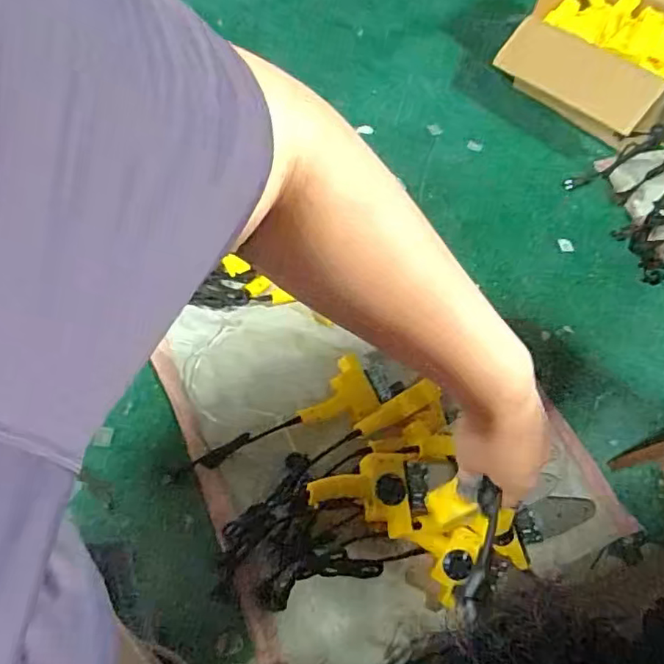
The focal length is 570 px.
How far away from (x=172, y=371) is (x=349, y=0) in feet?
5.715

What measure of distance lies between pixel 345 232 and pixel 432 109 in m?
1.689

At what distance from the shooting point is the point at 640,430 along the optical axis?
1136 mm

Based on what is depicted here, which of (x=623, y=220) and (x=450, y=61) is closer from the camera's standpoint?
(x=623, y=220)

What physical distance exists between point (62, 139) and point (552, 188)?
1551mm

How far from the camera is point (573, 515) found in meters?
1.001

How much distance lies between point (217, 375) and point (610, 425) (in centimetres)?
81.7

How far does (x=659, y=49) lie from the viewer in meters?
1.517

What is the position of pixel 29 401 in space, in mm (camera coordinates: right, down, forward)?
(-80, 19, 151)

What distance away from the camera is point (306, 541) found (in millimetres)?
984

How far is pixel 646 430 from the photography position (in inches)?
44.60

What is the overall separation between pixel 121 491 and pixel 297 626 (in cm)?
42.2

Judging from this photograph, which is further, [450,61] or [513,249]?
[450,61]

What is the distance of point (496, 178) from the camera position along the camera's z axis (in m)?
1.571

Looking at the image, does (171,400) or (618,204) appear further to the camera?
(618,204)

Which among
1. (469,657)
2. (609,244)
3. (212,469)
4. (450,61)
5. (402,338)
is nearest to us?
(402,338)

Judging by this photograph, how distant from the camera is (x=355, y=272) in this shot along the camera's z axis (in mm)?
318

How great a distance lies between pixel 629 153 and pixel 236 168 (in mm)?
1515

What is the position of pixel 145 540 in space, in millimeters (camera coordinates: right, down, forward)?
(-344, 384, 1022)

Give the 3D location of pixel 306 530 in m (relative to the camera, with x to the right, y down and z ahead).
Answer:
(-0.044, 0.343, 0.958)

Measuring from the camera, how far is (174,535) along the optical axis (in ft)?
3.365

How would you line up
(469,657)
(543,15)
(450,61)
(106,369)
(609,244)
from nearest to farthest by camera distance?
(106,369), (469,657), (609,244), (543,15), (450,61)

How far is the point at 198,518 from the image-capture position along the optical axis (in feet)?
3.410
